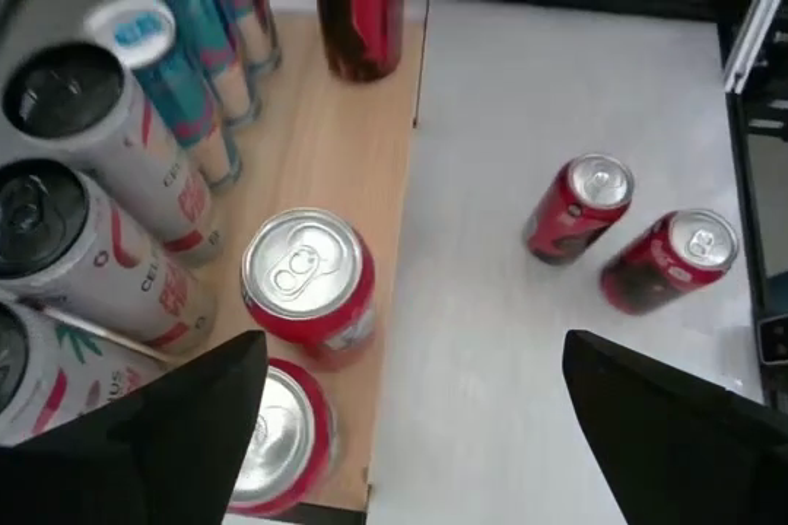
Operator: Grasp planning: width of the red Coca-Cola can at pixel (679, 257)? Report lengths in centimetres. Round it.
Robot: The width across the red Coca-Cola can at pixel (679, 257) works out to 6 centimetres.
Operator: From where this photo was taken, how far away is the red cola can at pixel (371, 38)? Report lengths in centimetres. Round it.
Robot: The camera is separated from the red cola can at pixel (371, 38) by 35 centimetres.
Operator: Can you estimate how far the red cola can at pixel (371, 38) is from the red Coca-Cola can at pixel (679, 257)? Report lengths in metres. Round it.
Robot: The red Coca-Cola can at pixel (679, 257) and the red cola can at pixel (371, 38) are 0.29 metres apart.
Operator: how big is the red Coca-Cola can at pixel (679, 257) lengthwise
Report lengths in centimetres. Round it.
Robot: Judging from the image, the red Coca-Cola can at pixel (679, 257) is about 12 centimetres long.
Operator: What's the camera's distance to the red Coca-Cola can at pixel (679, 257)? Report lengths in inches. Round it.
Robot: From where the picture was taken, the red Coca-Cola can at pixel (679, 257) is about 14 inches away.
